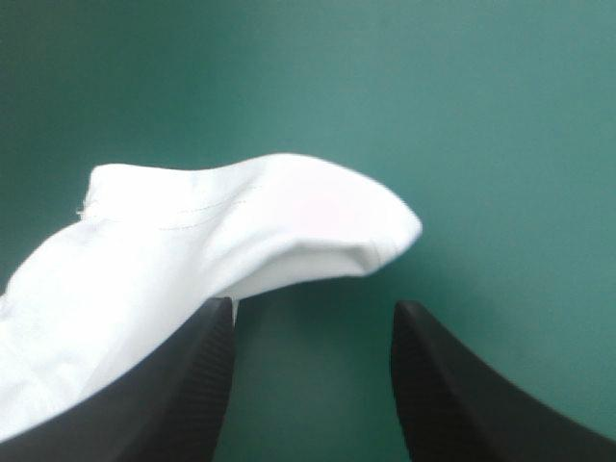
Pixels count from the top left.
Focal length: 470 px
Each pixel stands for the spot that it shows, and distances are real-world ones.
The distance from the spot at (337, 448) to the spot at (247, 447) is 35 mm.
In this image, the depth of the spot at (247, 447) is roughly 186 mm.
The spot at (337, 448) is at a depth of 181 mm.
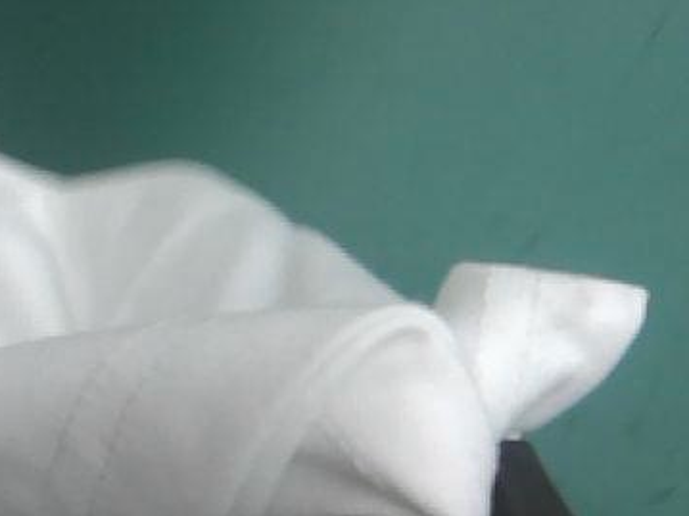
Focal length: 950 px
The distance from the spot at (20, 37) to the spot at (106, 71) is 27 mm.
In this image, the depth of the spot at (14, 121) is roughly 300 mm.
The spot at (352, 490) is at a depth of 105 mm.
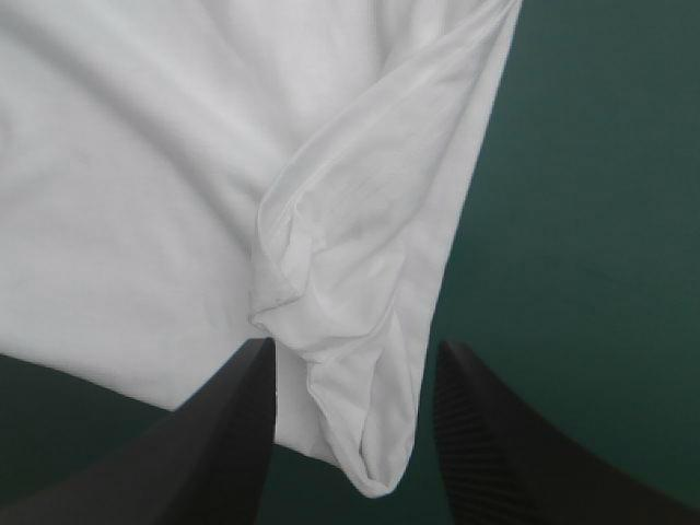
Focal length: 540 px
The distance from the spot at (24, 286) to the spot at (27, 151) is 64 mm.
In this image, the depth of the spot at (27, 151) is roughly 255 mm.
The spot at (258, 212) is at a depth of 254 mm.
